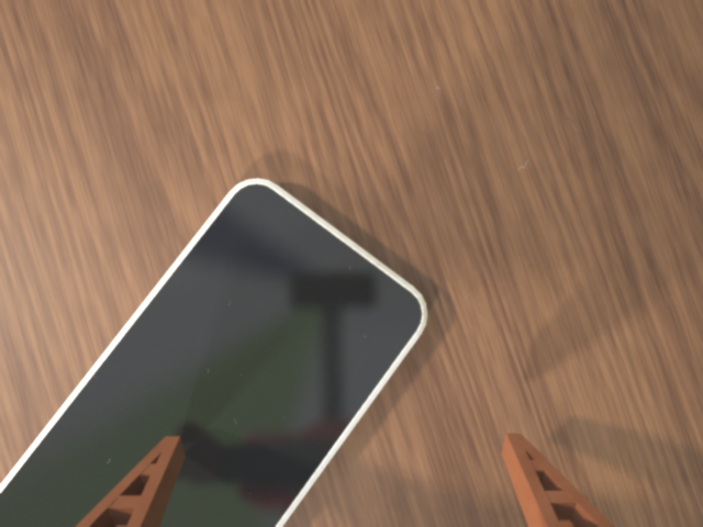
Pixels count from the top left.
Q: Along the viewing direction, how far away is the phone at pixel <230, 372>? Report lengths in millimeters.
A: 131
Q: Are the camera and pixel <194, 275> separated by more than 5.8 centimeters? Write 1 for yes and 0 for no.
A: 1
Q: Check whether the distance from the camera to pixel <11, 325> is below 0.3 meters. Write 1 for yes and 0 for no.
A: 1
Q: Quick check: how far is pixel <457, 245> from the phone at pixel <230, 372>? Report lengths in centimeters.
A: 8.4
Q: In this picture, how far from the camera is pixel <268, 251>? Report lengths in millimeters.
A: 134
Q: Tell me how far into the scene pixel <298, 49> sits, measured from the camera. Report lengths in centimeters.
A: 14.6
